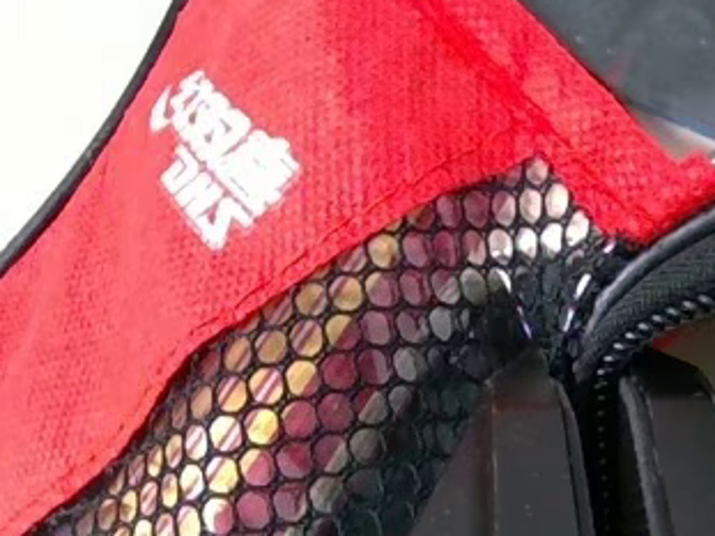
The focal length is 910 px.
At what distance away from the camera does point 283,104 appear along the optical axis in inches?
4.27

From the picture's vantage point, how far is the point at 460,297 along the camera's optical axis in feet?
0.32

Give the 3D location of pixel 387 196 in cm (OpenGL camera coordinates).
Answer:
(0.4, 0.8, -9.9)

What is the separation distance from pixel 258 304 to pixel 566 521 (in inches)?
2.02

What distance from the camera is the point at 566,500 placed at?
66mm

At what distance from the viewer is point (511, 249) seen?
0.309 feet

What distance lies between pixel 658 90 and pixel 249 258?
50 mm

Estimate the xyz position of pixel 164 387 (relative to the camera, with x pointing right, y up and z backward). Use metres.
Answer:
(-0.023, -0.015, -0.114)

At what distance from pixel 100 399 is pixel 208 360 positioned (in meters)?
0.02

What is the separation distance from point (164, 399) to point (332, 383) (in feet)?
0.08

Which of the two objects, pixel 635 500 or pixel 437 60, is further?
pixel 437 60

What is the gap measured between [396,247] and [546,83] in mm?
23

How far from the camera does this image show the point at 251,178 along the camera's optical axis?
109 mm

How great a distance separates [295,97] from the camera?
108 mm

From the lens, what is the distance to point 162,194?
0.12 metres

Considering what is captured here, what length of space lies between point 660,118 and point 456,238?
2.5cm

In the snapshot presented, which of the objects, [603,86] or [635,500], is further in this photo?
[603,86]

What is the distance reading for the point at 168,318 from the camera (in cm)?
11.5

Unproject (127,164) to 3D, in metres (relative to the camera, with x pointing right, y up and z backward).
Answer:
(-0.031, 0.014, -0.129)

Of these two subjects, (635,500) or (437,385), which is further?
(437,385)

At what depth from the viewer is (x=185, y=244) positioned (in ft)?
0.38
